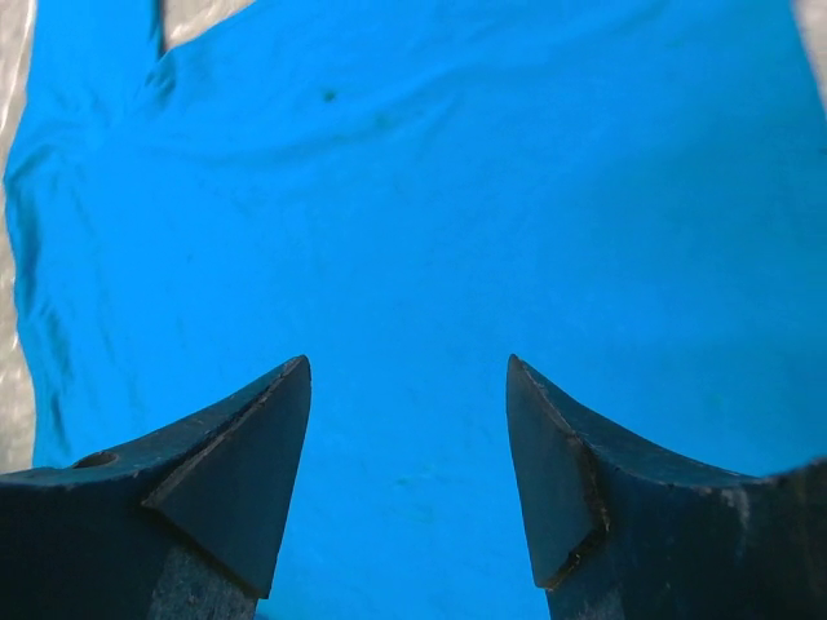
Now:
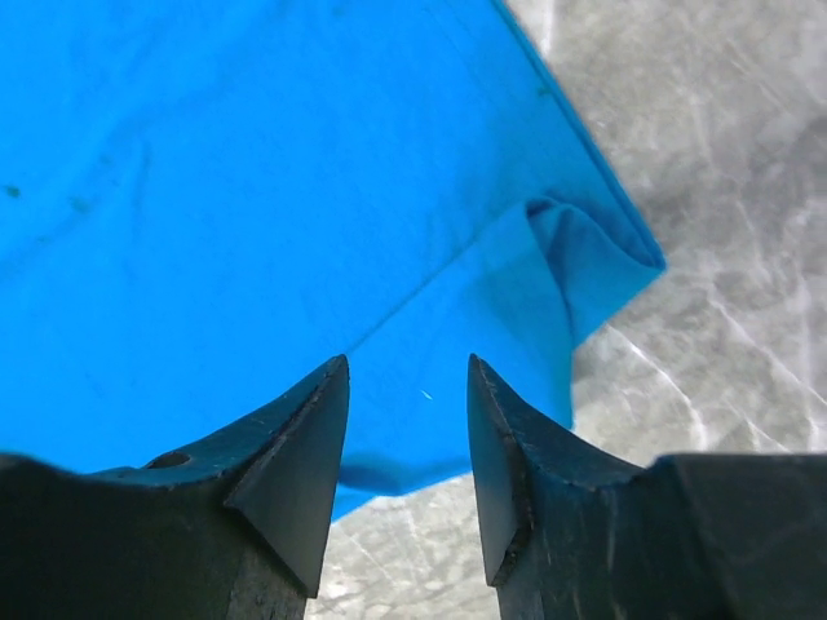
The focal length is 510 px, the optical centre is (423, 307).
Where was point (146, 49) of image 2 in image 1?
[496, 24]
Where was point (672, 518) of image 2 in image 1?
on the gripper
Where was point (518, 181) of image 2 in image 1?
[771, 213]
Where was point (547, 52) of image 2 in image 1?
out of view
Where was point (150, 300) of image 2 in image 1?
[403, 211]
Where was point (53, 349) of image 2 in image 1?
[298, 225]
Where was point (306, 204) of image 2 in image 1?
[576, 177]
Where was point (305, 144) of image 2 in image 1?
[597, 131]
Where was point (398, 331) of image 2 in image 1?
[612, 301]
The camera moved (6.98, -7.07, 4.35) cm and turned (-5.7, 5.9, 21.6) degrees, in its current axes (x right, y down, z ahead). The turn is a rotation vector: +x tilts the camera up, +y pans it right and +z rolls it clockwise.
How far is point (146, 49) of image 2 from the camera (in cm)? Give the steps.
Same point in image 1: (496, 24)
Lens distortion: small
Corrected for the turn = (496, 24) rotated by (5.7, -5.9, -21.6) degrees = (321, -44)
Parallax in x = 321 − 146 = 175 px
Pixels from centre = 321 − 423 = -102 px
Depth = (focal length × move right − pixels from centre × move ahead) ÷ parallax = (510 × 6.98 − (-102) × 4.35) ÷ 175 = (3559.8 − (-443.7)) ÷ 175 = 4003.5 ÷ 175 = 22.9 cm
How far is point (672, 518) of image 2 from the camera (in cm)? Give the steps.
Same point in image 1: it moves with the camera, so can't triangulate
Depth by eye ≈ 3.3 cm
